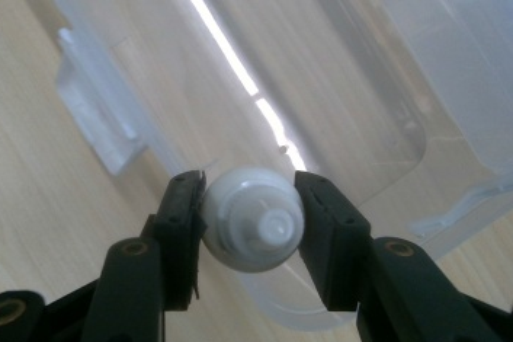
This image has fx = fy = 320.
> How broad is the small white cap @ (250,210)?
Approximately 2.6 centimetres.
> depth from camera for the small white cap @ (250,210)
Approximately 7.8 centimetres.
